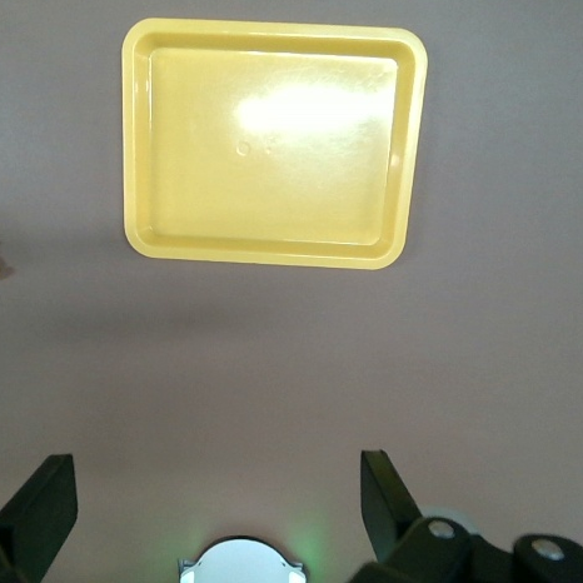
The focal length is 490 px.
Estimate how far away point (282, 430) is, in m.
0.661
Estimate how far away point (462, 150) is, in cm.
55.8
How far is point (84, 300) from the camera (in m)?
0.628
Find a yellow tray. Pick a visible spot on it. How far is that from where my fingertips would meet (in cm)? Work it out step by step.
Where the fingertips would meet: pixel (218, 461), depth ≈ 16.4 cm
Yellow tray: pixel (270, 133), depth ≈ 56.4 cm
Forward = object depth − fingertip depth = 56.4 − 16.4 = 40.0 cm
Right of the fingertips ≈ 3.4 cm
Down from the fingertips ≈ -23.6 cm
Distance = √(forward² + right² + down²) = √(40.0² + 3.4² + (-23.6)²) = 46.6 cm
